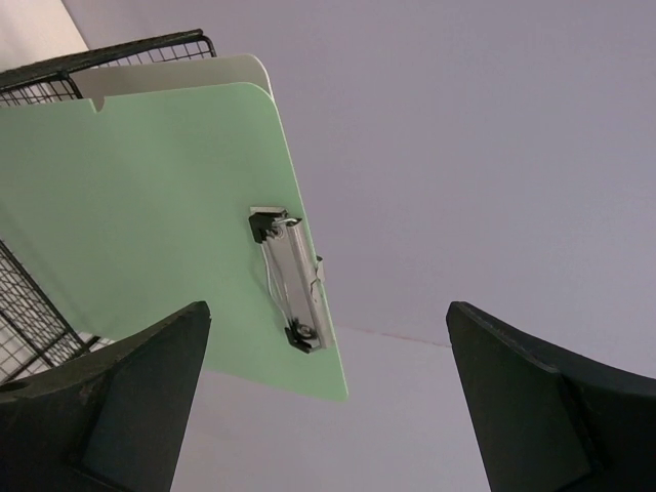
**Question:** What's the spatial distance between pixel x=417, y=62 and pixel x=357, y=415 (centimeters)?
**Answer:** It's about 38.0 centimeters.

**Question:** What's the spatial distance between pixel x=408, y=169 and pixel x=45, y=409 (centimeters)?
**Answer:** It's about 34.5 centimeters.

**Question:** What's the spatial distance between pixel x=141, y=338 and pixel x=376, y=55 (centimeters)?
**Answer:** It's about 28.8 centimeters.

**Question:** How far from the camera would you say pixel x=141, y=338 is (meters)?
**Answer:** 0.106 meters or so.

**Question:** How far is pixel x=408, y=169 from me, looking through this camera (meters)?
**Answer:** It's 0.374 meters away.

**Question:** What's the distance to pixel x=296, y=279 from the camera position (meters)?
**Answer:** Maybe 0.221 meters.

